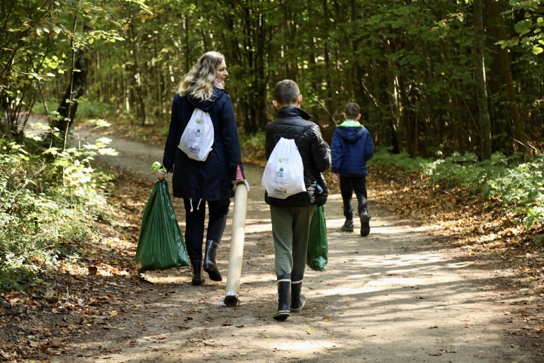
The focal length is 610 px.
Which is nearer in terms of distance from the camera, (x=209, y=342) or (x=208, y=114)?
(x=209, y=342)

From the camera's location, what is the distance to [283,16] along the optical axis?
2288 centimetres

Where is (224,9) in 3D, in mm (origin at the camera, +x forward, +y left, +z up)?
(23469, 1826, 6604)

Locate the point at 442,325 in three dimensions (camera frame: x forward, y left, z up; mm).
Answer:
(5121, -1425, -1206)

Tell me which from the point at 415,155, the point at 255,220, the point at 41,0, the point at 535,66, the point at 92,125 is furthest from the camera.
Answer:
the point at 92,125

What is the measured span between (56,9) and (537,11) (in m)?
7.33

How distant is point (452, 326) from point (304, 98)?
15.7 meters

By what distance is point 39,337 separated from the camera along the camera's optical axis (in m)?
4.86

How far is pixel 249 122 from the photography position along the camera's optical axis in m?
26.3

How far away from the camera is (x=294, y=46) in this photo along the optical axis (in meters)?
22.1

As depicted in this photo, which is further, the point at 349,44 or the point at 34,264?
the point at 349,44

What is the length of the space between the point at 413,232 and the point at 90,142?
63.5 ft

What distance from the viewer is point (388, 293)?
20.5ft

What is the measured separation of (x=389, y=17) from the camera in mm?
14727

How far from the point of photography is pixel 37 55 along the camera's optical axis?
10969mm

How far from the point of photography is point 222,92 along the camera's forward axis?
20.5ft

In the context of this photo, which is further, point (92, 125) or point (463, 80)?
point (92, 125)

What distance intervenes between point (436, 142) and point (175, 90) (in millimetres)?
12502

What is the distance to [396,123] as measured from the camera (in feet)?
60.2

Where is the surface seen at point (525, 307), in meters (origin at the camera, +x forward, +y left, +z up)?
(5.68, -2.36, -1.17)

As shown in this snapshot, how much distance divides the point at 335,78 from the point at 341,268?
14565 mm

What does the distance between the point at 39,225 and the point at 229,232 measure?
12.5 feet

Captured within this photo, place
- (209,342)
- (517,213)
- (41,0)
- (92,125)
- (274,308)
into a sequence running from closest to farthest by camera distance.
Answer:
(209,342), (274,308), (41,0), (517,213), (92,125)
